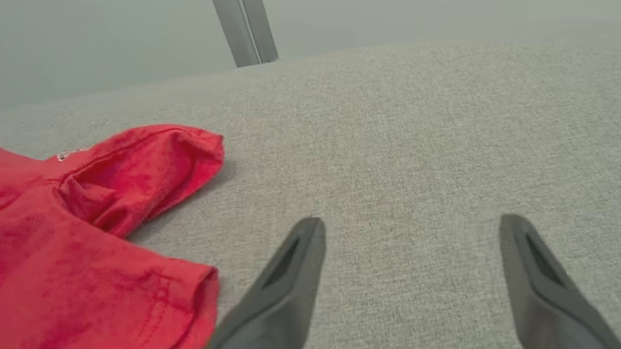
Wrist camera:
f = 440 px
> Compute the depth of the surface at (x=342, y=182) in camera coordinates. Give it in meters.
Approximately 0.249 m.
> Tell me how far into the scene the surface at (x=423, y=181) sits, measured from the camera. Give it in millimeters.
Depth: 237 mm.
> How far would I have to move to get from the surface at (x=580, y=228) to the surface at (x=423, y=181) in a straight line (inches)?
Straight line: 3.3 in.
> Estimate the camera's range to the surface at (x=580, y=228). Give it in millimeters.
It's 191 mm away.
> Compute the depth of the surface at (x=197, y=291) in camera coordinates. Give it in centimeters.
I'd estimate 19.5 cm.
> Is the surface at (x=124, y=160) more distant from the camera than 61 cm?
nope
